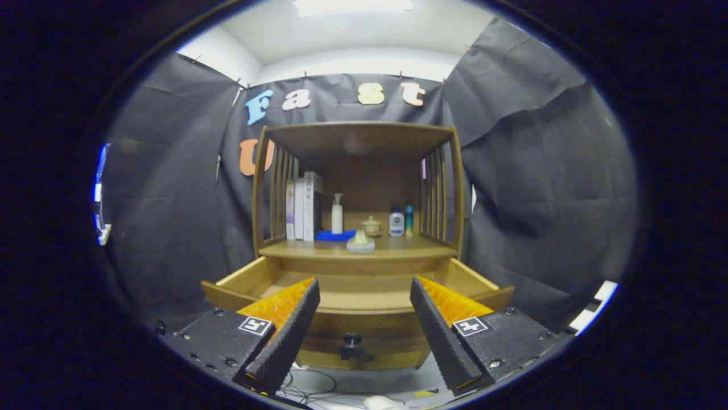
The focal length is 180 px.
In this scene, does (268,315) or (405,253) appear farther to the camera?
(405,253)

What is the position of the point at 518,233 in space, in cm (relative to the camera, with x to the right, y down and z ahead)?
(68.4, 13.5, 62.0)

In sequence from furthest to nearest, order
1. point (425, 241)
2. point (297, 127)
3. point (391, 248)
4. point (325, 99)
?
point (325, 99), point (425, 241), point (391, 248), point (297, 127)

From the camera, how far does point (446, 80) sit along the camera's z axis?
3.290 feet

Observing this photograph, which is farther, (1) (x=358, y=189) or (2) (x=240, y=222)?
(2) (x=240, y=222)

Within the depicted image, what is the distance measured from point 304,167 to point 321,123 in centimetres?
36.5

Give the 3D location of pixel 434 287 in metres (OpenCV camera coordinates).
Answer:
(0.050, 0.069, 0.120)

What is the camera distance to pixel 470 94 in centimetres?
79.5

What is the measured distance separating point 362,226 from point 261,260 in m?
0.409

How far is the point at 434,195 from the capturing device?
0.607m

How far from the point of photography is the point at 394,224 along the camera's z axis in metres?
0.728

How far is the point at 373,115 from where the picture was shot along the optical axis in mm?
1126

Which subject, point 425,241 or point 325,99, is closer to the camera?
point 425,241

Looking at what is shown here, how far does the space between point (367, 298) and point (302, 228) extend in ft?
1.154

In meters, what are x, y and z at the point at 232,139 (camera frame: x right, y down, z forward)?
(-0.997, -0.566, 0.956)

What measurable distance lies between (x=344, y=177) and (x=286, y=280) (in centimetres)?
51.5

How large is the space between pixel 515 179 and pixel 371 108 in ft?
3.468

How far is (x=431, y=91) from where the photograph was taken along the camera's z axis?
1.125 meters

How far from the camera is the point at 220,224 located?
36.67 inches

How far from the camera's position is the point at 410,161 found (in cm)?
77.2

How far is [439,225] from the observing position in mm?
562

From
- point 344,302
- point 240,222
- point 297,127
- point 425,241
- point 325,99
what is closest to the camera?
point 344,302

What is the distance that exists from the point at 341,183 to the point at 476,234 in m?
0.833
